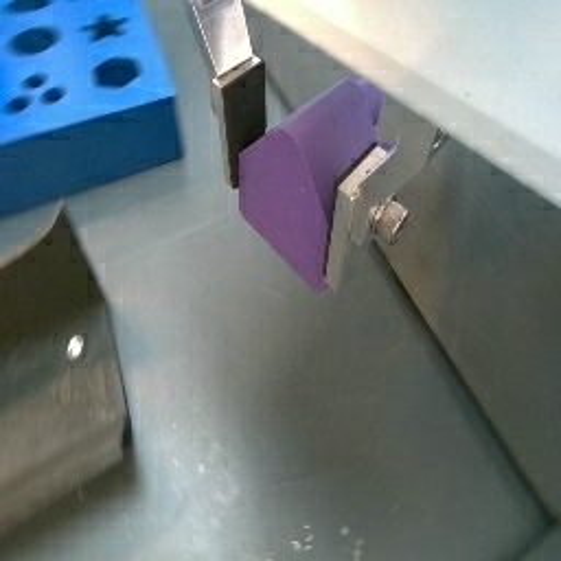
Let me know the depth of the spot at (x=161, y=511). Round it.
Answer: 19 cm.
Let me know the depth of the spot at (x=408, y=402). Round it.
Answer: 23 cm.
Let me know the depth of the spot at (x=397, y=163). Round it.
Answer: 10 cm.
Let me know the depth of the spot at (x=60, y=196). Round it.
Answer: 30 cm.
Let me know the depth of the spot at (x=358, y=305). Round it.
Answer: 26 cm.
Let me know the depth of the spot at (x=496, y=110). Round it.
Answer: 6 cm.
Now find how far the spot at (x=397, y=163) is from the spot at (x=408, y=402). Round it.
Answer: 16 cm.
